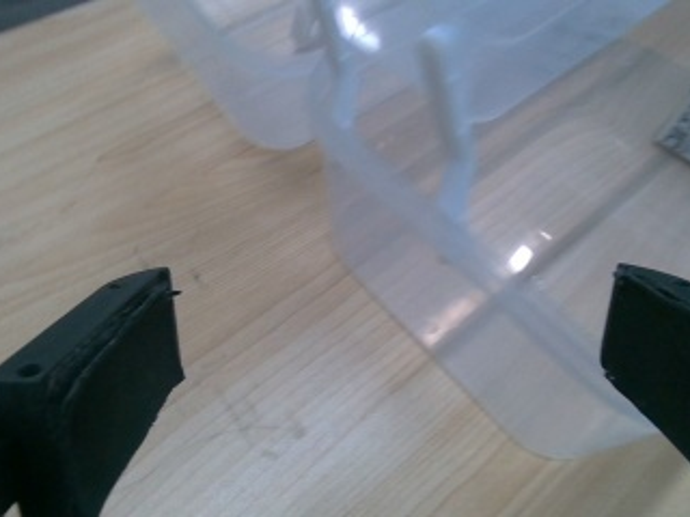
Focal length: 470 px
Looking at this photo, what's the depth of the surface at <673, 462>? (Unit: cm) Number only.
20.7

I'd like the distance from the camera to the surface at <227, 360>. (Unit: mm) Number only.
234

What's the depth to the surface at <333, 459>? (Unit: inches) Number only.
8.3

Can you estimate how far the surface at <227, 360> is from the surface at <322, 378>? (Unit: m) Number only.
0.049

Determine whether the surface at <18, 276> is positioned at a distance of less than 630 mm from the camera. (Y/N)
Y.

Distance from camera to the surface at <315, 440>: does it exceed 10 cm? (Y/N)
Y.

